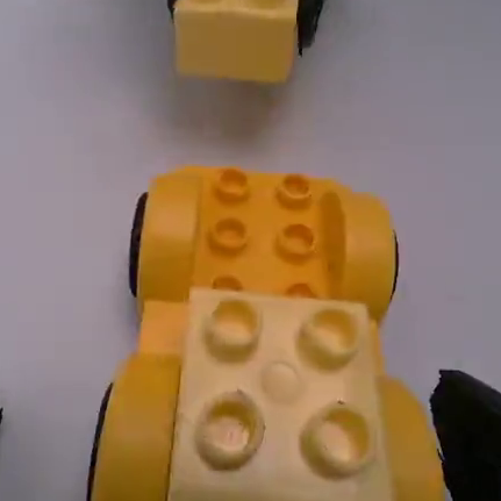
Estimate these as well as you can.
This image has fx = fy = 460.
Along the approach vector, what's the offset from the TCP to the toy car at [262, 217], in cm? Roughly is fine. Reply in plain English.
Approx. 4 centimeters.
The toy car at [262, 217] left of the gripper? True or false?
false
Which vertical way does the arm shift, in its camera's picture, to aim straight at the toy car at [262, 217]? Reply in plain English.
Up, in the camera frame.
